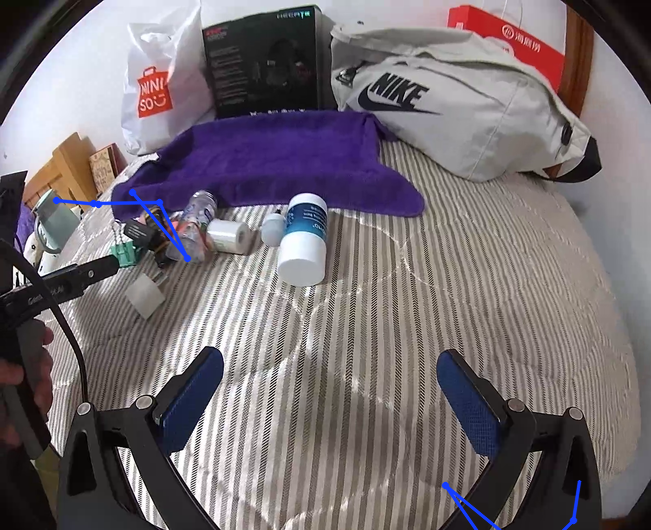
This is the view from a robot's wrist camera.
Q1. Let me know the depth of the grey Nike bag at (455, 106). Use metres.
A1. 0.220 m

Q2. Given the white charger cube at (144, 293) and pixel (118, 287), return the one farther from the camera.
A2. pixel (118, 287)

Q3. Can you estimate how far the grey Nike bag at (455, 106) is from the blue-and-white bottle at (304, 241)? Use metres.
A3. 0.248 m

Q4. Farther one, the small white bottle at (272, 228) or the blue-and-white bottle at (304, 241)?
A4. the small white bottle

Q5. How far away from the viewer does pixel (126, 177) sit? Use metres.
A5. 0.349 m

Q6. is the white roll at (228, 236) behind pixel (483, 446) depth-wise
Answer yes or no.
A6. yes

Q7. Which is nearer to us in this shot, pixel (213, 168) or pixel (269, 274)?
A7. pixel (269, 274)

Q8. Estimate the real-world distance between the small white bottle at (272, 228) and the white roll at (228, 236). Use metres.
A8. 0.039 m

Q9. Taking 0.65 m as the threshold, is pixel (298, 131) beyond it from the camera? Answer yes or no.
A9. no

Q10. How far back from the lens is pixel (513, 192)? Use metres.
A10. 0.278 m

